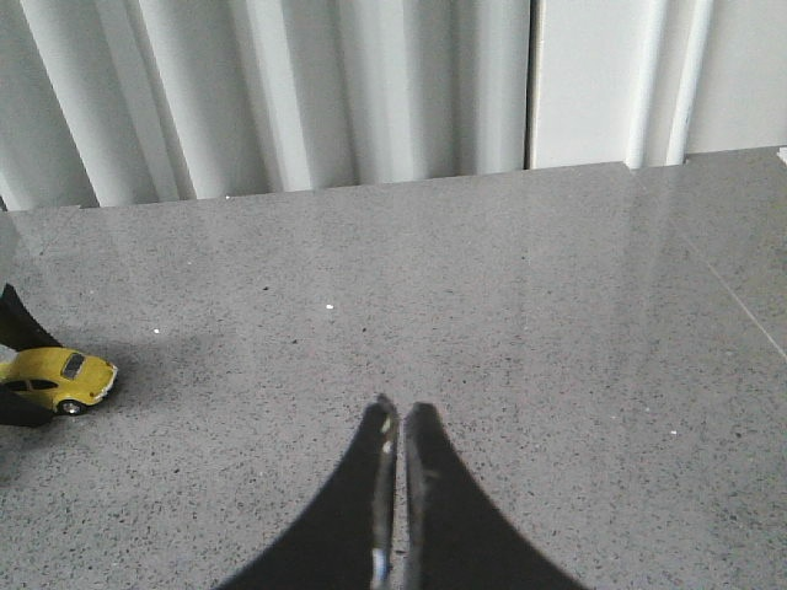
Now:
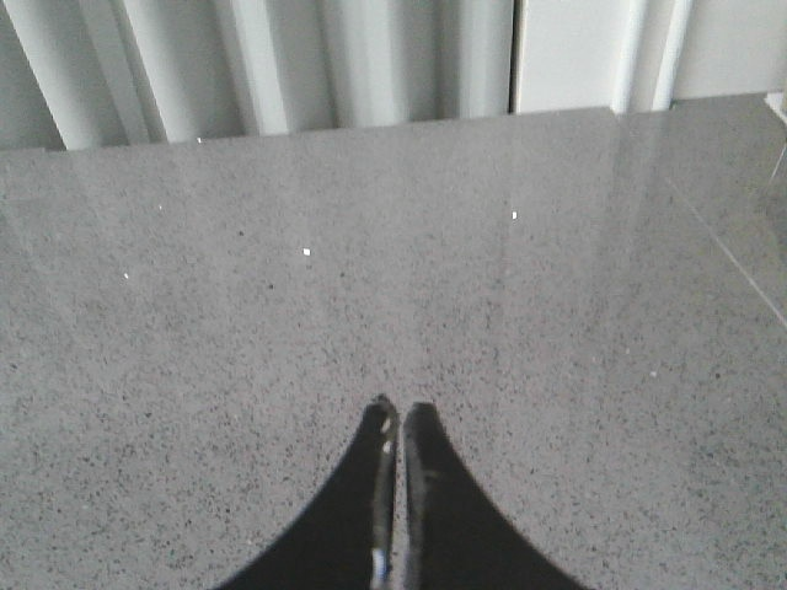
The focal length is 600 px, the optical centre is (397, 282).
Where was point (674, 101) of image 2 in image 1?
[687, 156]
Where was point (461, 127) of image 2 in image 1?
[479, 182]
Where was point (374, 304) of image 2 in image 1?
[395, 359]
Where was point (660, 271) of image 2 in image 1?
[678, 327]
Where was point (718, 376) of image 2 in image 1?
[739, 436]
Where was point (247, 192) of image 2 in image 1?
[272, 247]
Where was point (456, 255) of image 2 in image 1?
[475, 310]
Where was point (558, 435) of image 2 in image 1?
[580, 496]
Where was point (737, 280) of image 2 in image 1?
[755, 337]
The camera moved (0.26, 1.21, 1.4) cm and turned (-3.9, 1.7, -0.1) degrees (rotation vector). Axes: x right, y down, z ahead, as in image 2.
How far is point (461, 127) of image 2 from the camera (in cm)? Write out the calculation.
Same point in image 1: (479, 182)
Lens distortion: small
Without the rotation = (479, 182) rotated by (3.9, -1.7, 0.1) degrees = (462, 140)
Disparity in y = 140 - 127 = 13 px
Pixels from centre = 140 - 282 = -142 px
Depth = (focal length · move down - pixels from centre · move ahead) / disparity = (600 · 1.21 - (-142) · 1.4) / 13 = (726 - (-198.8)) / 13 = 924.8 / 13 = 71.1 cm
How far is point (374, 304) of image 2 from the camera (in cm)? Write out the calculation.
Same point in image 1: (395, 359)
Lens distortion: small
Without the rotation = (395, 359) rotated by (3.9, -1.7, 0.1) degrees = (377, 318)
Disparity in y = 318 - 304 = 14 px
Pixels from centre = 318 - 282 = 36 px
Depth = (focal length · move down - pixels from centre · move ahead) / disparity = (600 · 1.21 - 36 · 1.4) / 14 = (726 - 50.4) / 14 = 675.6 / 14 = 48.3 cm
